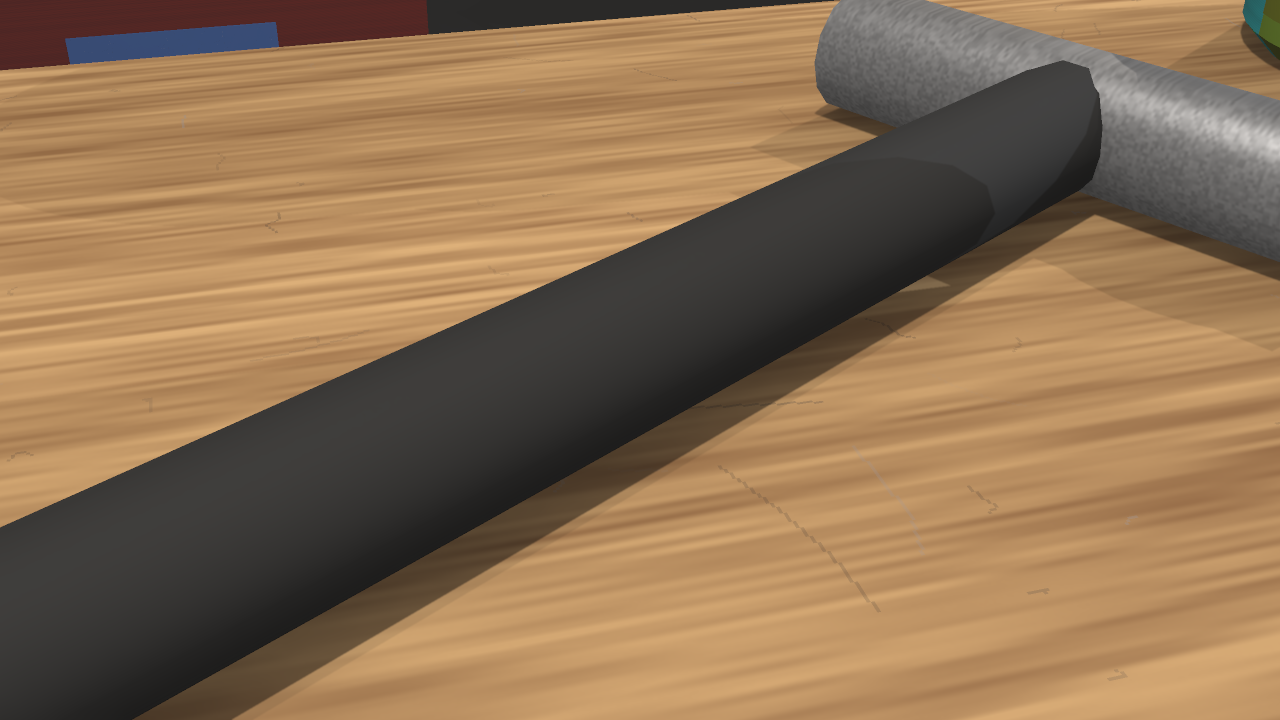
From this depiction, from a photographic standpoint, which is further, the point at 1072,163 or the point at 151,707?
the point at 1072,163

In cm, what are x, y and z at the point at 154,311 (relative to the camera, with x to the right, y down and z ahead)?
(-8.1, -0.8, 24.1)

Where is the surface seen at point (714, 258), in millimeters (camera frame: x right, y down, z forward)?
(11, -14, 207)

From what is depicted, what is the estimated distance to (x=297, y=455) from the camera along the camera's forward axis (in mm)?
165

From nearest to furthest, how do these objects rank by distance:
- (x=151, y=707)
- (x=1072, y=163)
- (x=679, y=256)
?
(x=151, y=707)
(x=679, y=256)
(x=1072, y=163)

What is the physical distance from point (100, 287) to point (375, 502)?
10.5cm

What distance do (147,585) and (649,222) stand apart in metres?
0.140

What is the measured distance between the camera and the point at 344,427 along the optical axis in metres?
0.169

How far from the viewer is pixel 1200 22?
372 millimetres

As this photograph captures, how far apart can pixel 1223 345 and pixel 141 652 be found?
0.172m

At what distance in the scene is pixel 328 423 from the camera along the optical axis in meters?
0.169

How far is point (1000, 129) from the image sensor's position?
0.249 m

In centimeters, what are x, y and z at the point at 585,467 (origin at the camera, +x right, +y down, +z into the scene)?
(-0.8, 1.5, 20.5)

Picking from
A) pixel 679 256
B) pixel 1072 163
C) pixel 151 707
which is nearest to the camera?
pixel 151 707

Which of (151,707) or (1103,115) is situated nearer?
(151,707)

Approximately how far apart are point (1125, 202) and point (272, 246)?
0.157 meters

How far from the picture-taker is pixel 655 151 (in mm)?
299

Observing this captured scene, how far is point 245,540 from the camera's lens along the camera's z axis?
15.8 centimetres

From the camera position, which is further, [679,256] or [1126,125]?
[1126,125]

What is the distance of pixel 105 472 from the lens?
20.2 cm

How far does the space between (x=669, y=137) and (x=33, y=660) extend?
19.1cm

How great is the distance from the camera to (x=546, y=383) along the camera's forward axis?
0.604 feet
